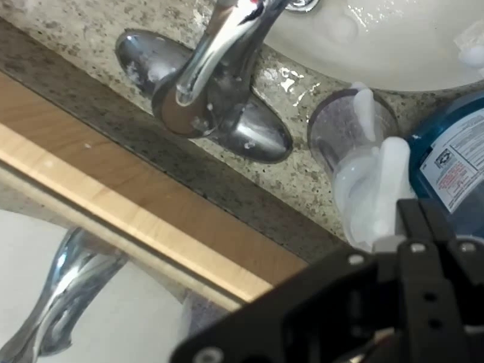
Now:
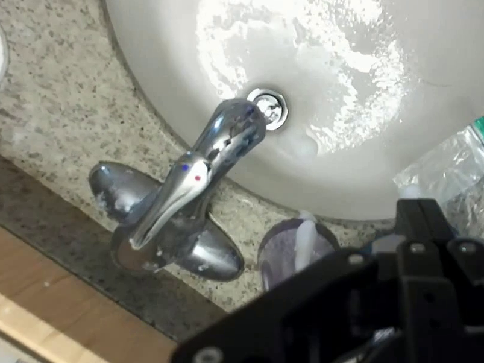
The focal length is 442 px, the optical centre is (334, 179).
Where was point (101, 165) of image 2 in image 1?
[128, 34]
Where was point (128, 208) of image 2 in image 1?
[163, 78]
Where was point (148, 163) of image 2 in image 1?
[180, 29]
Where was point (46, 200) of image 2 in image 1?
[72, 73]
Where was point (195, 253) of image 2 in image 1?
[240, 130]
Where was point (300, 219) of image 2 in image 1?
[354, 89]
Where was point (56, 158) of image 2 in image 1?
[76, 27]
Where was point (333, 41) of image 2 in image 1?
out of view
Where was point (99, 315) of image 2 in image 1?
[149, 181]
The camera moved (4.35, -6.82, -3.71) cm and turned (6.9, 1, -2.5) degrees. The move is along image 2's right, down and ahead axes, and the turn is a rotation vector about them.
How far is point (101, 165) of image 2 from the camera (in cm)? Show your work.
In image 1: (128, 34)
Lens distortion: small
Without the rotation = (128, 34) rotated by (-6.9, -1, 2.5) degrees = (131, 81)
Shift in y = 81 - 165 = -84 px
Pixels from centre = 81 - 179 = -98 px
Depth = (focal length * move down - pixels from centre * move ahead) / shift = (442 * (-6.82) - (-98) * (-3.71)) / (-84) = (-3014.44 - 363.58) / (-84) = -3378.02 / (-84) = 40.2 cm
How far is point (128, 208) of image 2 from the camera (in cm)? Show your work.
In image 1: (163, 78)
Lens distortion: small
Without the rotation = (163, 78) rotated by (-6.9, -1, 2.5) degrees = (161, 125)
Shift in y = 125 - 208 = -83 px
Pixels from centre = 125 - 179 = -54 px
Depth = (focal length * move down - pixels from centre * move ahead) / shift = (442 * (-6.82) - (-54) * (-3.71)) / (-83) = (-3014.44 - 200.34) / (-83) = -3214.78 / (-83) = 38.7 cm
